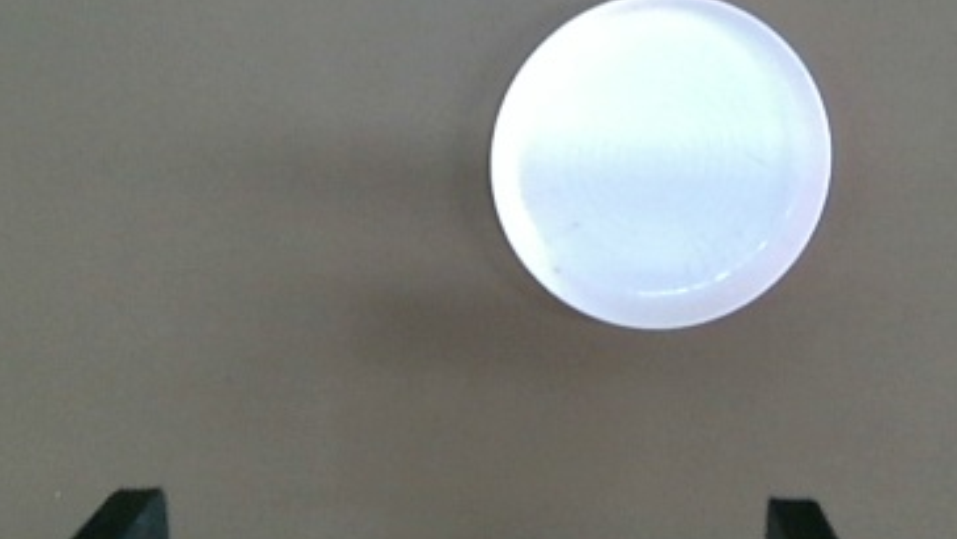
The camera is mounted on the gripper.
Do you have the pale pink plate in sight? Reply YES or NO. Answer: YES
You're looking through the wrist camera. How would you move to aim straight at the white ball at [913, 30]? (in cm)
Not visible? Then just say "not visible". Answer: not visible
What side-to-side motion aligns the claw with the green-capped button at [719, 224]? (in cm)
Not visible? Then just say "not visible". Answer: not visible
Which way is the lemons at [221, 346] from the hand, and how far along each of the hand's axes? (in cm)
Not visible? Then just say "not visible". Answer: not visible
